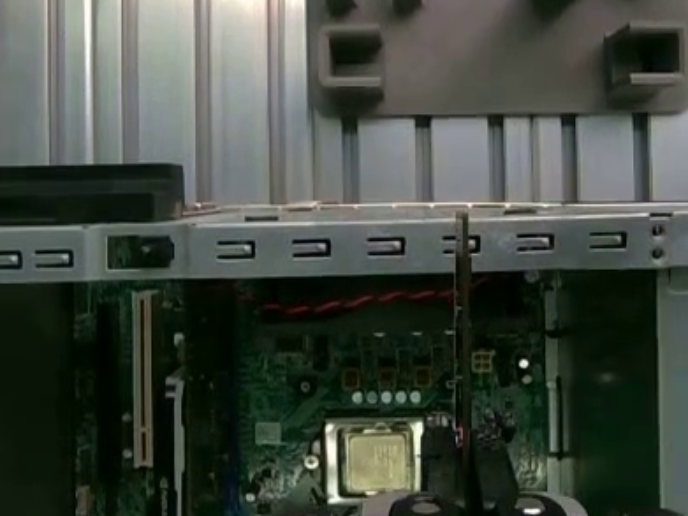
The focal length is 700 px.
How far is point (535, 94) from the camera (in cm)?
37.5
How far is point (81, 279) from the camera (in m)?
0.203
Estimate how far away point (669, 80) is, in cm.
33.9
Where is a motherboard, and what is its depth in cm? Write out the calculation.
Position in the image: (234, 400)
Edge pixels: (77, 436), (547, 430)
Size in the image = √((547 − 77)² + (436 − 430)²) = 470 px
Real size ≈ 24.1 cm
Depth = focal length × real size / size in the image = 700 × 24.1 / 470 = 35.9 cm
